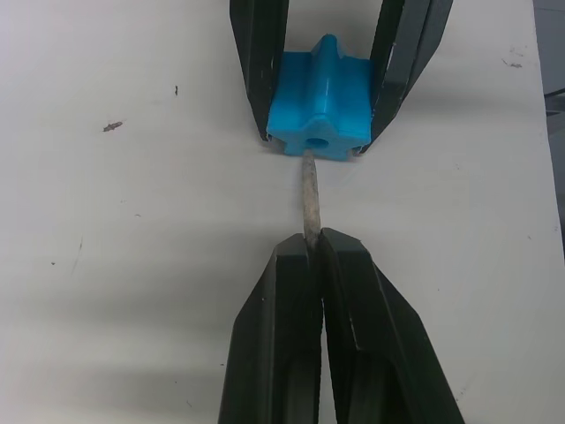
**Which one is deeper in the image, point <395, 320> or point <383, 88>?**
Point <383, 88>

**Which one is deeper in the image, point <124, 128> or point <76, 344>?**
Point <124, 128>

**Which one is deeper in the image, point <535, 114> or point <409, 47>?**
Point <535, 114>

**how far away is point <282, 92> from the camera in this shot**
11.0 cm

**Estimate, in the real 3D scene, the distance from point <282, 92> to point <124, 128>.**
6.3 cm

**If I drew a straight line from point <395, 320> to point <535, 114>, how long would it be?**
11.6 cm

